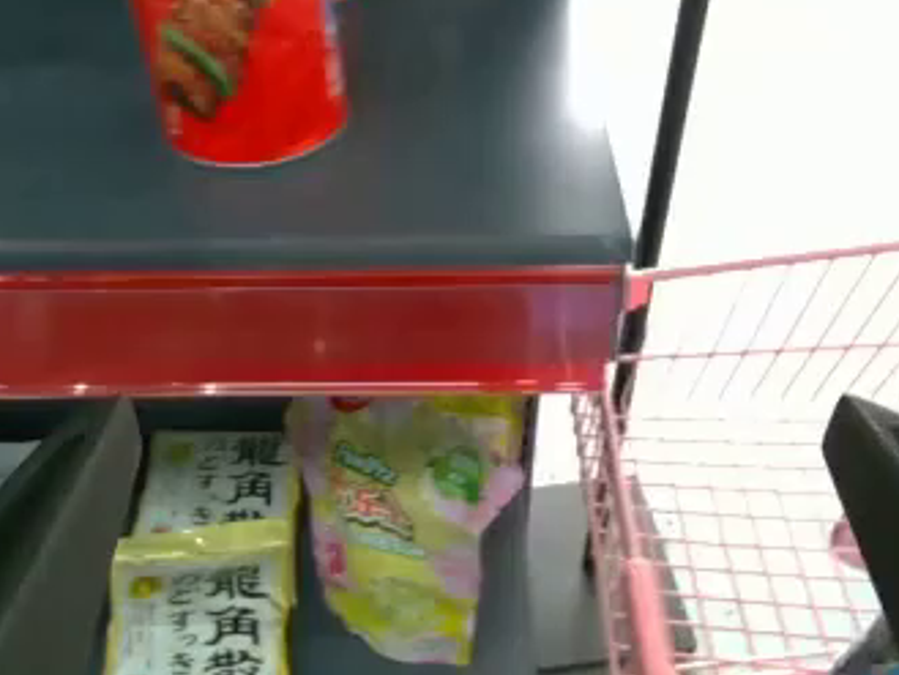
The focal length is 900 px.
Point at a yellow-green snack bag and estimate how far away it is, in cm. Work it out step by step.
Location: (203, 583)
Endpoints: (107, 650), (285, 653)
Span in pixels = √((285 - 107)² + (653 - 650)²) = 178 px
Physical span ≈ 11.6 cm
Distance from the camera = focal length · physical span / span in pixels = 900 · 11.6 / 178 = 58.7 cm
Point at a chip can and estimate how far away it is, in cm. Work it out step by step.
Location: (233, 20)
Endpoints: (150, 71), (337, 47)
Span in pixels = √((337 - 150)² + (71 - 47)²) = 189 px
Physical span ≈ 5.8 cm
Distance from the camera = focal length · physical span / span in pixels = 900 · 5.8 / 189 = 27.6 cm
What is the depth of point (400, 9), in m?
0.36
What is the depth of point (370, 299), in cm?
26.7
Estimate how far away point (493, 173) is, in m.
0.28
